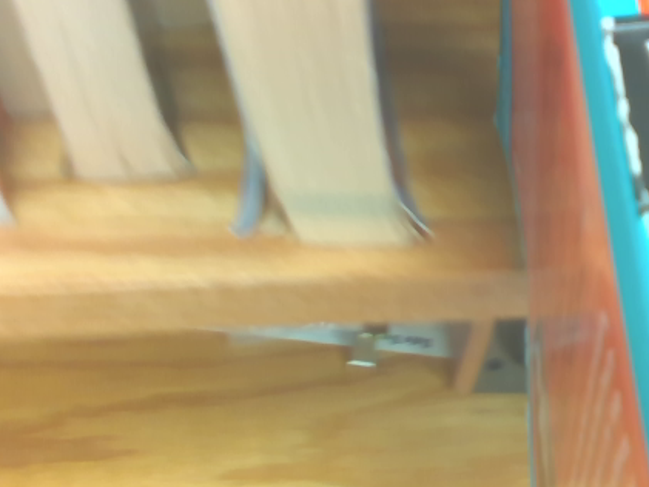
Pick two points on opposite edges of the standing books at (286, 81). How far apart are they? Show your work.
Real size ≈ 2.9 cm
Endpoints: (234, 92), (377, 64)
Apparent size = √((377 − 234)² + (92 − 64)²) = 146 px
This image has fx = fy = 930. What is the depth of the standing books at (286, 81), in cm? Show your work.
Distance from the camera = focal length × real size ÷ apparent size = 930 × 2.9 ÷ 146 = 18.5 cm
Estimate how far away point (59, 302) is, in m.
0.20
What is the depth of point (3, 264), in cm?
19.9
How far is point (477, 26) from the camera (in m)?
0.27
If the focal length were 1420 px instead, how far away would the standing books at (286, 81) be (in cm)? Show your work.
Distance from the camera = focal length × real size ÷ apparent size = 1420 × 2.9 ÷ 146 = 28.2 cm
